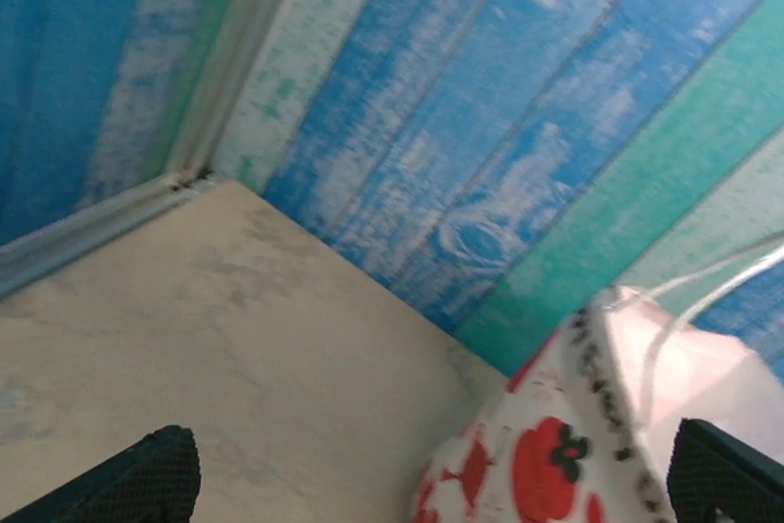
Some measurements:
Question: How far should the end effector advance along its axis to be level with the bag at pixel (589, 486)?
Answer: Roughly 10.4 cm

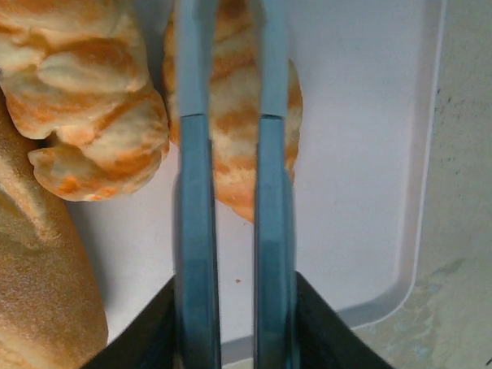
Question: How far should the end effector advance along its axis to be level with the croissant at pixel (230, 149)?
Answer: Roughly 6.2 cm

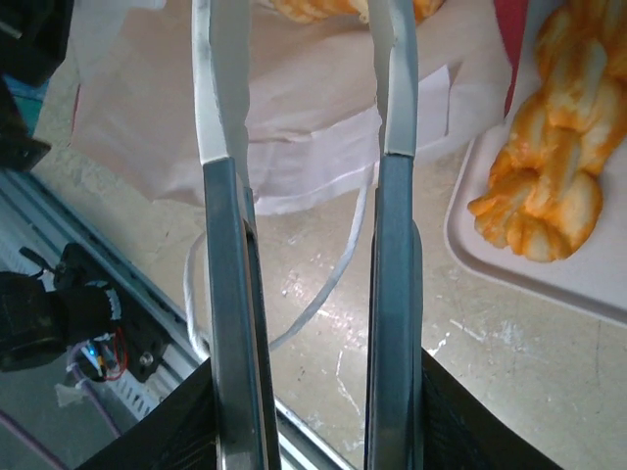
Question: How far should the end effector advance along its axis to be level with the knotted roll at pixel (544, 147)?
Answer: Roughly 16.8 cm

